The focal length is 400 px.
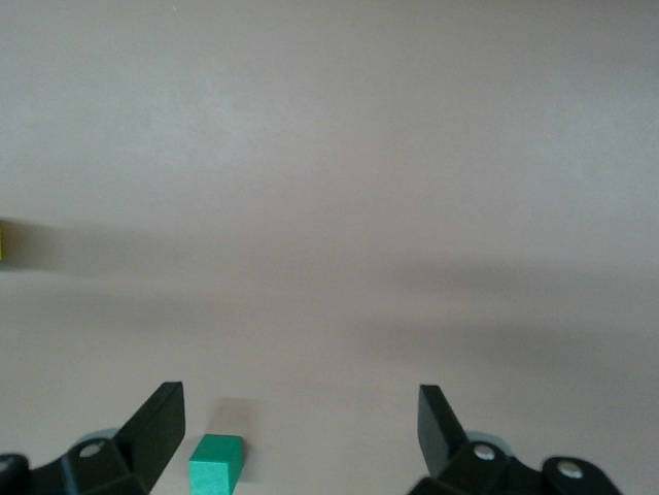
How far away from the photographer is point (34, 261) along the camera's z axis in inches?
19.00

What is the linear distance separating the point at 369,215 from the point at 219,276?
0.189 m

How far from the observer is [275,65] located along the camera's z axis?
1.402 ft

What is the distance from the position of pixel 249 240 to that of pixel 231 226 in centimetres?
2.7

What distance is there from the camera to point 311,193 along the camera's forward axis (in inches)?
17.63

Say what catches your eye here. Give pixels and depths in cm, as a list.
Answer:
- green cube [216,460]: 46.3 cm

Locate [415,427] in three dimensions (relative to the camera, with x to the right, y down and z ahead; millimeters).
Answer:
(102, 219, 487)

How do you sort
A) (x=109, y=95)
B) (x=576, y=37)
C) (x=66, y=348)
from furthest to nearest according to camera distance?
(x=66, y=348) → (x=109, y=95) → (x=576, y=37)

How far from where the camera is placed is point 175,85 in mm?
437

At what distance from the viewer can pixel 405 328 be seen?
18.39 inches

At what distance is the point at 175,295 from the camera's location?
47.8 cm

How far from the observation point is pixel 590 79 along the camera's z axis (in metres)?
0.410

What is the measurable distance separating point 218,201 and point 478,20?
0.338 metres

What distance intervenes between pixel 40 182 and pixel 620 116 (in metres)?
0.651

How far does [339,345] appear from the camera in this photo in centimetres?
47.6

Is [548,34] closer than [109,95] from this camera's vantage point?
Yes

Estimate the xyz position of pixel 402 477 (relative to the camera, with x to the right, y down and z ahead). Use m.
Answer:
(0.088, 0.289, 0.500)

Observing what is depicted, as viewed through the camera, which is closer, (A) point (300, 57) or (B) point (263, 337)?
(A) point (300, 57)
